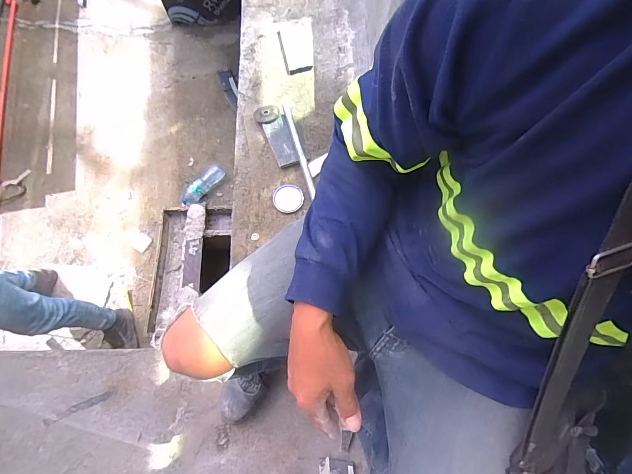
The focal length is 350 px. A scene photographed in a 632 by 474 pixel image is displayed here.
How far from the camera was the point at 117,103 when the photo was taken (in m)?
2.058

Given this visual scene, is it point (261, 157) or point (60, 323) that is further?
point (60, 323)

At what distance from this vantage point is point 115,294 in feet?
5.547

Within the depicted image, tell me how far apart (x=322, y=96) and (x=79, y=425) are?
1.171 meters

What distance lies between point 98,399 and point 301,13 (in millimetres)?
1394

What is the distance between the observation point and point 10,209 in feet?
6.081

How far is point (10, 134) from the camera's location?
2012 millimetres

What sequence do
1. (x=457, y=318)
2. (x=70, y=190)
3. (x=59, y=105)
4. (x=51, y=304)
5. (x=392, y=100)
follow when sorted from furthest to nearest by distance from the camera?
(x=59, y=105) → (x=70, y=190) → (x=51, y=304) → (x=457, y=318) → (x=392, y=100)

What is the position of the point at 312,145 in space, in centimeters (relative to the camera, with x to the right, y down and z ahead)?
(-1.2, -29.1, 111.6)

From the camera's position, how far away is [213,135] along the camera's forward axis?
6.389ft

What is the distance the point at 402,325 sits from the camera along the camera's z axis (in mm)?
437

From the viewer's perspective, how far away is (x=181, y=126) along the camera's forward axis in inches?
77.37

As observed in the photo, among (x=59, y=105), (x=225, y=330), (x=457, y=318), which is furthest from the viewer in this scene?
(x=59, y=105)

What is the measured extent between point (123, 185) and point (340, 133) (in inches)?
72.28

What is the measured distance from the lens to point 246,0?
4.346 feet

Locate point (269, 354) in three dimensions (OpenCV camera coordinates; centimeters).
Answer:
(-6.2, 15.9, 47.2)

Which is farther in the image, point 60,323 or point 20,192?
point 20,192

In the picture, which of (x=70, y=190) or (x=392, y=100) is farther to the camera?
(x=70, y=190)

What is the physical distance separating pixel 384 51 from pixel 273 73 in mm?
1037

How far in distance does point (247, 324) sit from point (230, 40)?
2.178 metres

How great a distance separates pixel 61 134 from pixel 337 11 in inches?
64.74

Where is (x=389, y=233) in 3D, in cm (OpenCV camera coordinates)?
(9.4, -0.4, 44.9)

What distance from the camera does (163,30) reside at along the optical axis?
7.212 ft
